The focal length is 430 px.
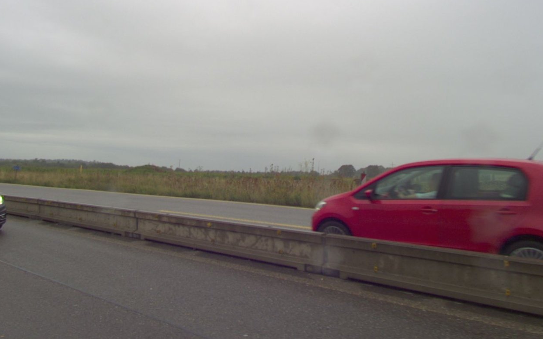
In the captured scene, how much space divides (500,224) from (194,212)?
8627 mm

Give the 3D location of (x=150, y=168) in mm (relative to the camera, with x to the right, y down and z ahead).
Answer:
(-18005, -136, 63001)

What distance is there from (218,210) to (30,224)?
504cm

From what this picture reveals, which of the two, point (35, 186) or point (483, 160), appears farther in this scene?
point (35, 186)

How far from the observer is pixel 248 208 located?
13413 millimetres

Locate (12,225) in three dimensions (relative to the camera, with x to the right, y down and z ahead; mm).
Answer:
(-5937, 1253, 9563)

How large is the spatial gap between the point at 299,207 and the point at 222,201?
147 inches

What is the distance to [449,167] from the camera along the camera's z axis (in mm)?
5477

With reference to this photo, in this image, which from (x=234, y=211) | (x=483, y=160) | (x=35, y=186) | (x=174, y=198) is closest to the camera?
(x=483, y=160)

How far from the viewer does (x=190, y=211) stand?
12.5 meters

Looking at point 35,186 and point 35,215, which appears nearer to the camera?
point 35,215

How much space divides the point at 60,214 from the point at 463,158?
8529 millimetres

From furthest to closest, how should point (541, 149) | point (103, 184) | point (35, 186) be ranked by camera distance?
point (35, 186)
point (103, 184)
point (541, 149)

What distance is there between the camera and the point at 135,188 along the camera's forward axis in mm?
21056

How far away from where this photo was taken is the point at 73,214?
30.7 ft

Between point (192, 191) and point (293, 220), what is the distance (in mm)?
11496

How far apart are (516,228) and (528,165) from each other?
1.13 meters

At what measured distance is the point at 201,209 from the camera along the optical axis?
13.2 m

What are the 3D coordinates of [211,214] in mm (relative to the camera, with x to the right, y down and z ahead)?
(-1645, 1173, 11672)

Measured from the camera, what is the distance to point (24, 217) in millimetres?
10663

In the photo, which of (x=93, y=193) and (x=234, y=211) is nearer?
(x=234, y=211)

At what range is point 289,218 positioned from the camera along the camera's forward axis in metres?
11.0

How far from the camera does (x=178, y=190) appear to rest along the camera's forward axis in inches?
803
